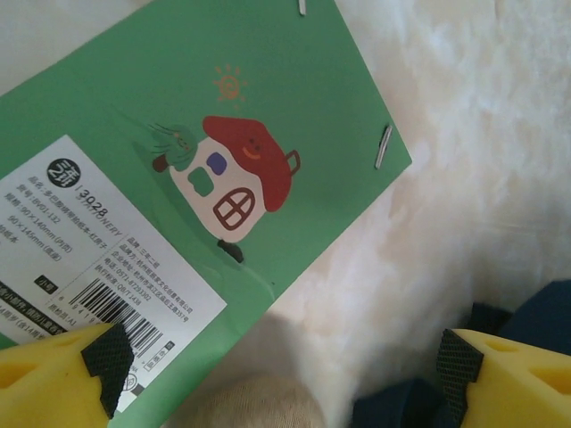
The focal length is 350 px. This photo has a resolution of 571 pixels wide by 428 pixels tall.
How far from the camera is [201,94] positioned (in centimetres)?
10.6

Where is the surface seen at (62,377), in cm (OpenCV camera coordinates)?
(-4.3, 3.2, 6.9)

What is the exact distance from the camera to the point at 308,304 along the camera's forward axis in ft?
0.467

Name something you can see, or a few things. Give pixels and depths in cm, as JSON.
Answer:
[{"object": "beige pouch", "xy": [260, 406], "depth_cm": 11.0}, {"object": "green notebook", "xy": [206, 134], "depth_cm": 10.8}, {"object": "bag", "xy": [536, 313], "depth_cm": 16.8}]

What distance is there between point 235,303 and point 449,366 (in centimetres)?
6.5

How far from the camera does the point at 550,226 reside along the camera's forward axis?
0.808 ft

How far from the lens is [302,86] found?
0.405 ft

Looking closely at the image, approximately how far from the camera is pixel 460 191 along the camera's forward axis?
186mm

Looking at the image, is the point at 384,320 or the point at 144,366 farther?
the point at 384,320

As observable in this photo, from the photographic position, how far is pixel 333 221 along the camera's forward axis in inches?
5.35

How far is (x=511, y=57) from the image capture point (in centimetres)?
19.7

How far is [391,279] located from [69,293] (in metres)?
0.132

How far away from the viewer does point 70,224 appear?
9.2cm

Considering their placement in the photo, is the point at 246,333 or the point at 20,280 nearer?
the point at 20,280

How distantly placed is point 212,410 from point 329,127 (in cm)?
10.5

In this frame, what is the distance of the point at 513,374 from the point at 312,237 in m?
0.076

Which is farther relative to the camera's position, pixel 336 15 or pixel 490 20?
pixel 490 20

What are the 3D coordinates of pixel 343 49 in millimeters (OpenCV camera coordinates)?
(24, -63, 131)
